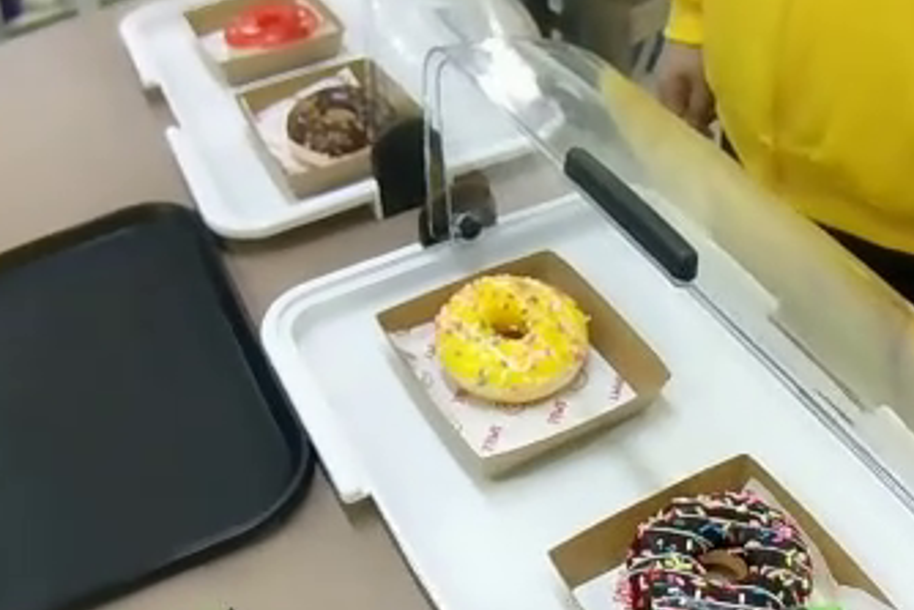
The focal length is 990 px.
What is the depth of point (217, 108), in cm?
85.5
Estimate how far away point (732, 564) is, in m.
0.48
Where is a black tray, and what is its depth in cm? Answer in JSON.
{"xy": [94, 425], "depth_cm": 57.6}
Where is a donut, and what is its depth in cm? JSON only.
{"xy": [513, 340], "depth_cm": 61.0}
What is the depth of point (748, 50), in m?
0.78
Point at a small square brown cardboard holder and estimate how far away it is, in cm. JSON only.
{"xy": [617, 343], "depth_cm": 60.6}
